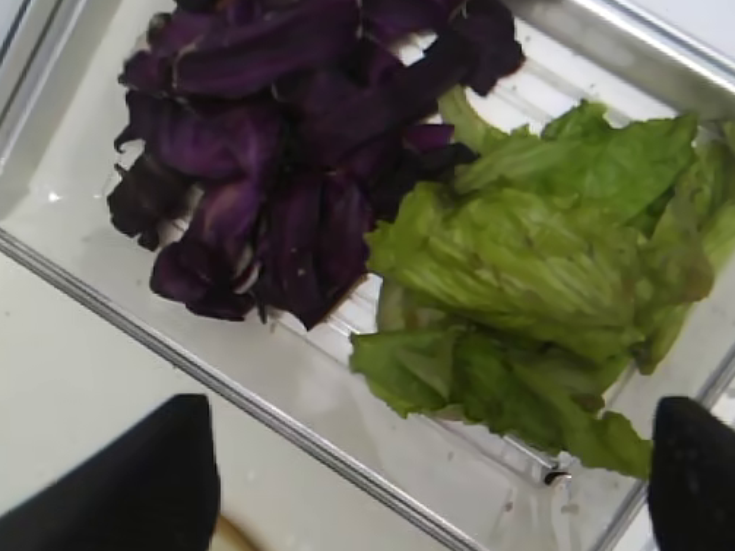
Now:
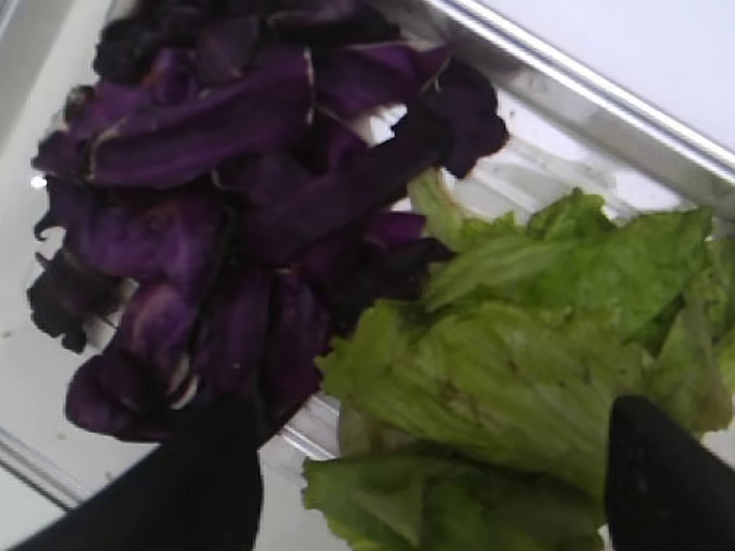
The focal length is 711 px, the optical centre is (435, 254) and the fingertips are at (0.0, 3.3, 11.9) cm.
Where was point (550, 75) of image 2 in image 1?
out of view
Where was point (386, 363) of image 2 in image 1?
[423, 236]
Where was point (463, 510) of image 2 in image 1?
[487, 362]
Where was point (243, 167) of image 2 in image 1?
[297, 84]
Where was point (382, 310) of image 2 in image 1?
[420, 192]
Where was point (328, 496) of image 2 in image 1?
[370, 360]
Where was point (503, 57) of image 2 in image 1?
out of view
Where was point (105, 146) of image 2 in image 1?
[185, 60]
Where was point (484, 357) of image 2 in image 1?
[505, 235]
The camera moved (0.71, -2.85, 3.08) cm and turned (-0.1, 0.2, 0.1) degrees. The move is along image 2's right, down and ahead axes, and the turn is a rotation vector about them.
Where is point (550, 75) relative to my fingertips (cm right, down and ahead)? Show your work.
Match in image 1: out of view, so can't triangulate
Estimated depth ≈ 15.5 cm
Right of the camera = (x - centre x) × depth / focal length = (550 - 435) × 15.5 / 711 = 2.5 cm
Down from the camera = (y - centre y) × depth / focal length = (75 - 254) × 15.5 / 711 = -3.9 cm
From the fingertips = (right, down, depth) - fingertips = (2.5, -3.9, 15.5) - (0.0, 3.3, 11.9) = (2.5, -7.2, 3.6) cm
Would closing now pinch that exact spot? no
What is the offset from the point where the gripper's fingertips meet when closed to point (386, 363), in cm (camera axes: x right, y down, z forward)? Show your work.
Match in image 1: (423, 236)
Lens distortion: small
With the camera's turn undone = (423, 236) rotated by (0.1, -0.2, -0.1) degrees = (420, 235)
Shift in y = 235 - 363 = -128 px
Pixels from centre = 235 - 254 = -19 px
Depth = (focal length × move down - pixels from centre × move ahead) / shift = (711 × (-2.85) - (-19) × 3.08) / (-128) = (-2026.35 - (-58.52)) / (-128) = -1967.83 / (-128) = 15.4 cm
Right of the camera = (x - centre x) × depth / focal length = (386 - 435) × 15.4 / 711 = -1.1 cm
Down from the camera = (y - centre y) × depth / focal length = (363 - 254) × 15.4 / 711 = 2.4 cm
From the fingertips = (right, down, depth) - fingertips = (-1.1, 2.4, 15.4) - (0.0, 3.3, 11.9) = (-1.1, -0.9, 3.5) cm
Would closing now pinch that exact spot? no
